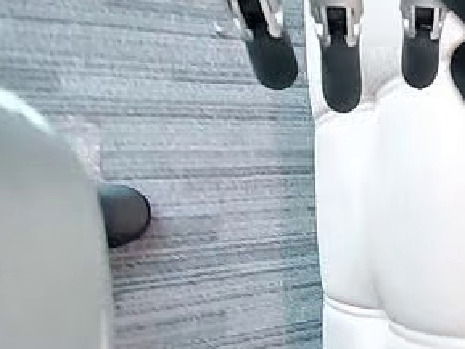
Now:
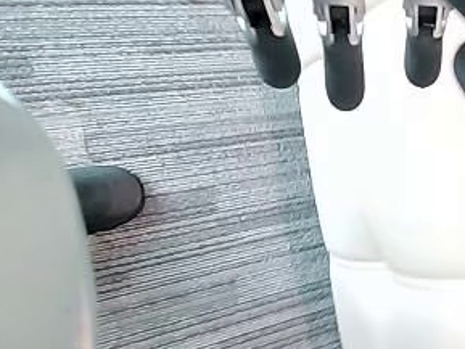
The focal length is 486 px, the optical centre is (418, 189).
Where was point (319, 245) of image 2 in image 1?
[313, 284]
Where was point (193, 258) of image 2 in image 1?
[188, 285]
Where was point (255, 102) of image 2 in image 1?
[268, 136]
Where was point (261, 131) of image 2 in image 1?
[271, 165]
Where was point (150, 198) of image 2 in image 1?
[155, 221]
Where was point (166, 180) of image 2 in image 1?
[173, 205]
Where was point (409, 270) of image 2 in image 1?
[412, 324]
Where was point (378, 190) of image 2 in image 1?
[389, 242]
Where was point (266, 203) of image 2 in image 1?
[266, 237]
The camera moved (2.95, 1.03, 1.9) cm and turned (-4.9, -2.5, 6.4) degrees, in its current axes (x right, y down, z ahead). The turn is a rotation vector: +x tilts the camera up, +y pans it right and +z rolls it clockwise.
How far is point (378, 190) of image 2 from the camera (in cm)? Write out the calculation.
Same point in image 1: (389, 242)
Lens distortion: small
With the camera's turn undone = (389, 242) rotated by (4.9, 2.5, -6.4) degrees = (414, 202)
Shift in x = 414 - 378 = 36 px
Pixels from centre = 414 - 418 = -4 px
Depth = (focal length * move right - pixels from centre * move ahead) / shift = (486 * 2.95 - (-4) * 1.9) / 36 = (1433.7 - (-7.6)) / 36 = 1441.3 / 36 = 40.0 cm
